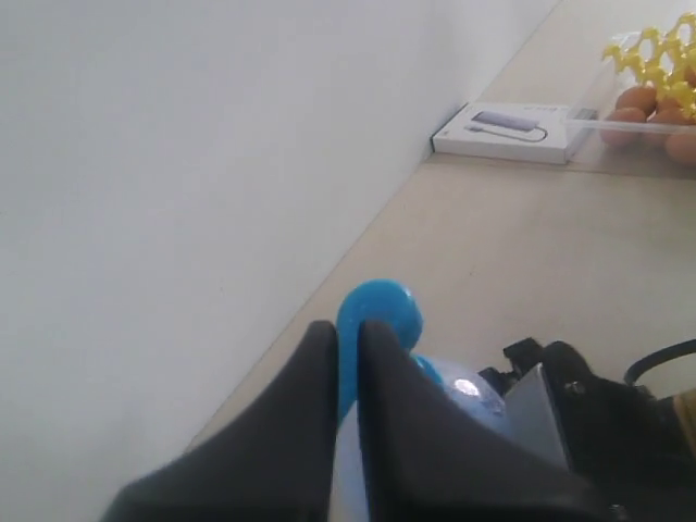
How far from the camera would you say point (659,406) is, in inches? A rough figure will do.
approx. 9 inches

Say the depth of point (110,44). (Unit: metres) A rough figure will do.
approx. 0.35 metres

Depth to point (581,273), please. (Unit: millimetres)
approx. 511 millimetres

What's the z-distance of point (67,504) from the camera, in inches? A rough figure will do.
approx. 16 inches

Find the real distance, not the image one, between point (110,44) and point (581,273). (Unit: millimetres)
approx. 439 millimetres

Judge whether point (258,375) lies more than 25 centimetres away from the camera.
yes

